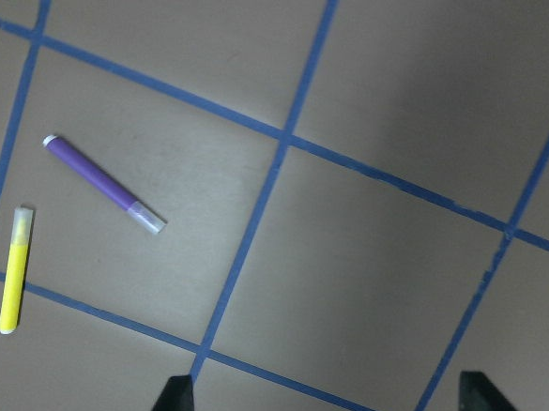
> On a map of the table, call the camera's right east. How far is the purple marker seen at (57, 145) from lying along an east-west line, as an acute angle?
Approx. 42 deg.
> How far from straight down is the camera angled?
Approx. 9 deg.
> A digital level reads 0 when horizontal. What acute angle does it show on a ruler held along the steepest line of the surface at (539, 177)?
Approx. 0 deg.
